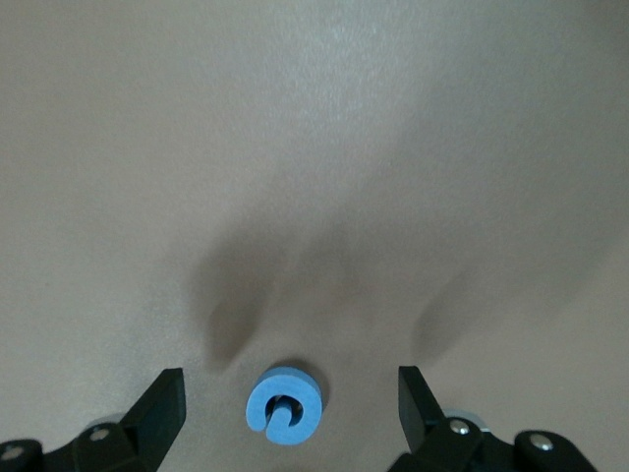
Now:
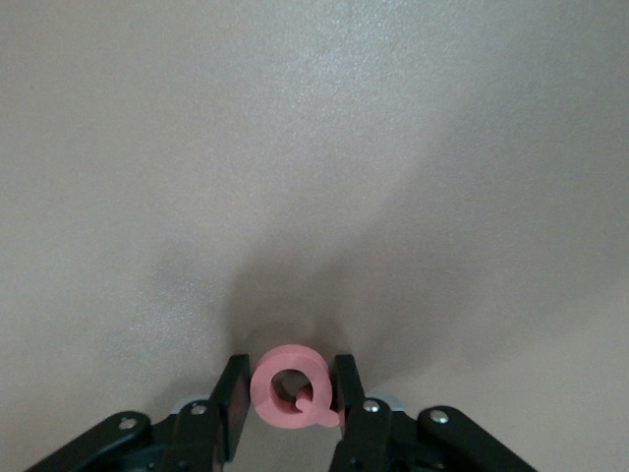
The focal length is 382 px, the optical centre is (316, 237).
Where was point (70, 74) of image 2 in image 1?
[80, 269]
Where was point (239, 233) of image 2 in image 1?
[243, 395]
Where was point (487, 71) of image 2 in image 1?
[452, 242]
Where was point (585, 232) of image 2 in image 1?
[550, 371]
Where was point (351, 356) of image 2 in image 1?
on the gripper
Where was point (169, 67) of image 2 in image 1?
[168, 258]
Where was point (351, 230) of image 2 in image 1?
[342, 385]
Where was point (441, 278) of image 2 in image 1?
hidden
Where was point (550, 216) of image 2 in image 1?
[518, 360]
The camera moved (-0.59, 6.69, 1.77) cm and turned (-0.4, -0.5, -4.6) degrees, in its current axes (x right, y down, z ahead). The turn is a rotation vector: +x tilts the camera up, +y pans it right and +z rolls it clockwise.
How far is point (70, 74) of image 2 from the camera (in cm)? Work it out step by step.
Match in image 1: (80, 269)
Lens distortion: small
Without the rotation = (80, 269) rotated by (0.4, 0.5, 4.6) degrees = (83, 247)
Disparity in y = 247 - 74 = 173 px
Pixels from centre = 247 - 237 = 10 px
Depth = (focal length * move down - pixels from centre * move ahead) / disparity = (382 * 6.69 - 10 * 1.77) / 173 = (2555.58 - 17.7) / 173 = 2537.88 / 173 = 14.7 cm
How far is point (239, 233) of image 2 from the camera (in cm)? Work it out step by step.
Match in image 1: (243, 395)
Lens distortion: small
Without the rotation = (243, 395) rotated by (0.4, 0.5, 4.6) degrees = (234, 385)
Disparity in y = 385 - 233 = 152 px
Pixels from centre = 385 - 237 = 148 px
Depth = (focal length * move down - pixels from centre * move ahead) / disparity = (382 * 6.69 - 148 * 1.77) / 152 = (2555.58 - 261.96) / 152 = 2293.62 / 152 = 15.1 cm
